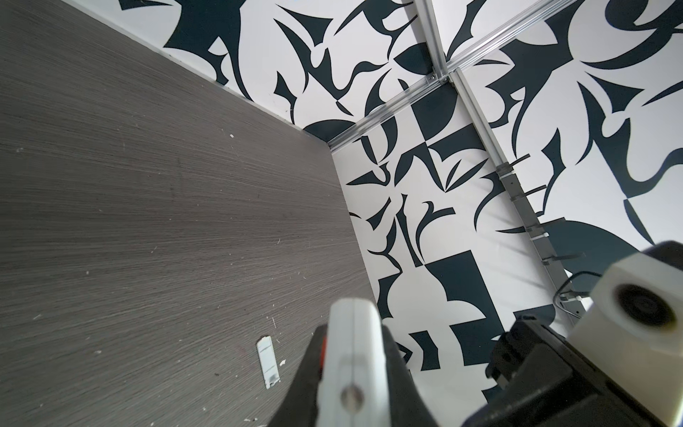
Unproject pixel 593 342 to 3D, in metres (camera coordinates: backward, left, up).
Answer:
(-0.146, -0.148, -0.080)

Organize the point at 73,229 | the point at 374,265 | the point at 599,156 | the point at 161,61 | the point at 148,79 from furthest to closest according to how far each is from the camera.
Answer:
1. the point at 374,265
2. the point at 599,156
3. the point at 161,61
4. the point at 148,79
5. the point at 73,229

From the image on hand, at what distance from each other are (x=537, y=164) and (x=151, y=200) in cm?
78.9

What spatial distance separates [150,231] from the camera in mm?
291

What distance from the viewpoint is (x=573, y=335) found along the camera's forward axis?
0.529 ft

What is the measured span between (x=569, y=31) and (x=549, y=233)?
0.473 m

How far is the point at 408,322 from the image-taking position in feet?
2.369

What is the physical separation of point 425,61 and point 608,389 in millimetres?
726

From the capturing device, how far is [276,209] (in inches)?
19.47

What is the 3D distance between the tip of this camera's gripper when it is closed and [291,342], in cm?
36.6

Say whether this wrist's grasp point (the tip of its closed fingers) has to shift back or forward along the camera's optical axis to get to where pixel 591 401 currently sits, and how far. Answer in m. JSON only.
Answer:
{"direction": "forward", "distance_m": 0.034}

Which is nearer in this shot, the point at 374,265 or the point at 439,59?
the point at 439,59

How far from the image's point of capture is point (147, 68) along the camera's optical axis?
36.5 cm

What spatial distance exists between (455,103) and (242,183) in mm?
624

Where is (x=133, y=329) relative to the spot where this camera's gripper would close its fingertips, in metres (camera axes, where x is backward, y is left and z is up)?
(-0.153, 0.224, -0.070)

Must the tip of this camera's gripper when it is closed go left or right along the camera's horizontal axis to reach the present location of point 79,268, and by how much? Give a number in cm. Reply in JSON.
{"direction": "left", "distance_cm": 26.1}

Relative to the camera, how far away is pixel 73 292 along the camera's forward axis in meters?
0.222

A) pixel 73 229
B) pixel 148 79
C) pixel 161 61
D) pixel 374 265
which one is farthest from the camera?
pixel 374 265

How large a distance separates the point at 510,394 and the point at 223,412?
12.41 inches

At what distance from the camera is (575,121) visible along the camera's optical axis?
0.574 m

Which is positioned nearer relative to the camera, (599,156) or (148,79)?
(148,79)

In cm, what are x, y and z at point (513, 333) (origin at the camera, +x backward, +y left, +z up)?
(-17.8, -12.2, -9.0)

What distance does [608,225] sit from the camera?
0.532 metres

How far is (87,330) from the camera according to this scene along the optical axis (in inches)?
8.69

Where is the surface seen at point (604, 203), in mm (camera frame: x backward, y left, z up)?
(-538, -574, 0)

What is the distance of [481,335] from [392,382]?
713 mm
